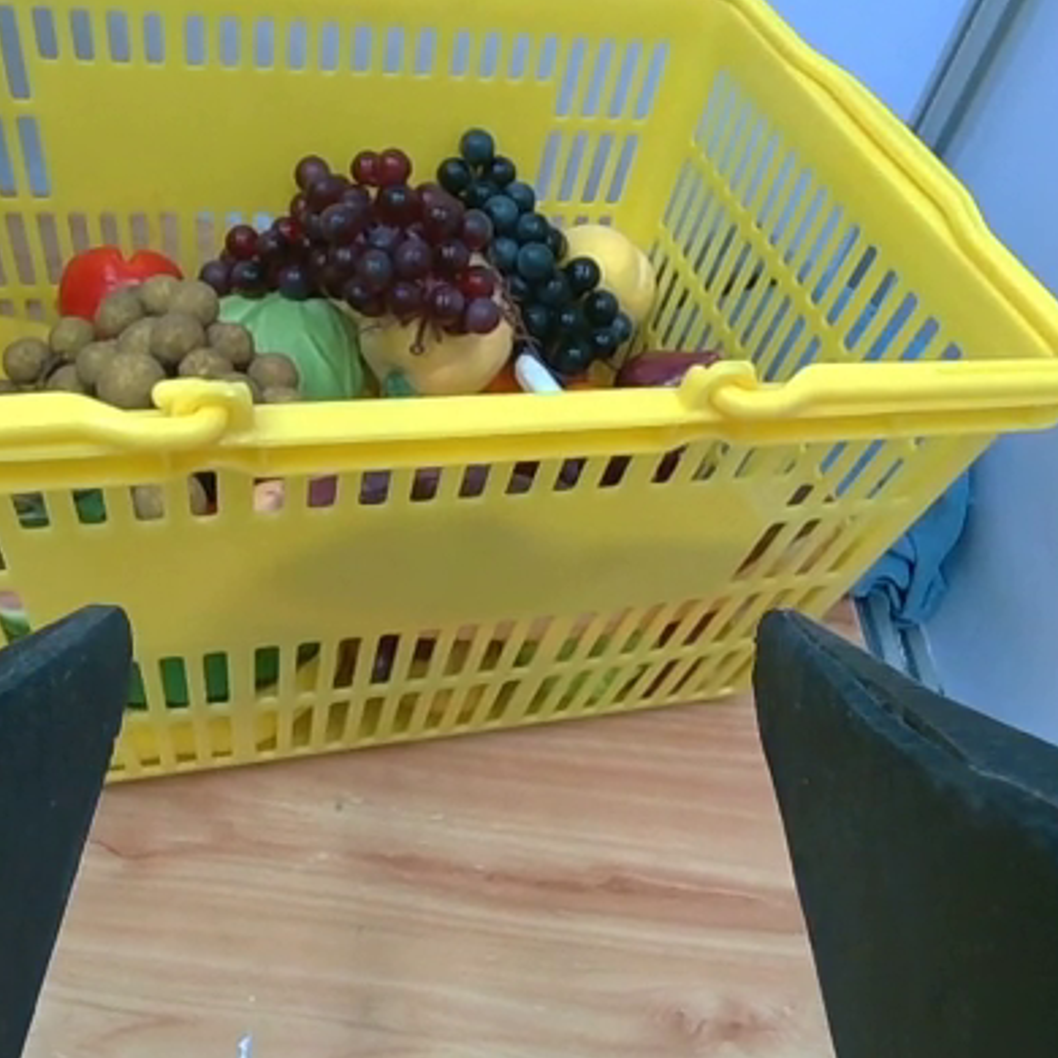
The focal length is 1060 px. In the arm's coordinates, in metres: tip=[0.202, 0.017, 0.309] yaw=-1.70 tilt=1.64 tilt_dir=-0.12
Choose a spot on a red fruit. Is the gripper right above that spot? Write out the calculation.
Red fruit: pixel (96, 272)
Spot straight below the gripper: below the image
Error right in the image ~ -0.148 m
Error up in the image ~ 0.344 m
Image right, in the arm's axes = (cos(yaw), sin(yaw)) = (cos(-1.70), sin(-1.70)) = (-0.129, -0.992)
Image up, in the arm's axes = (-sin(yaw), cos(yaw)) = (0.992, -0.129)
Move = error right * image right + error up * image up = -0.148 * (-0.129, -0.992) + 0.344 * (0.992, -0.129) = (0.360, 0.102) m
New position = tip + move = (0.202, 0.017) + (0.360, 0.102) = (0.562, 0.119) m
Distance to move = sqrt(0.360**2 + 0.102**2) = 0.374 m
Lined up (within 0.02 m)? 0.374 >= 0.02, so no
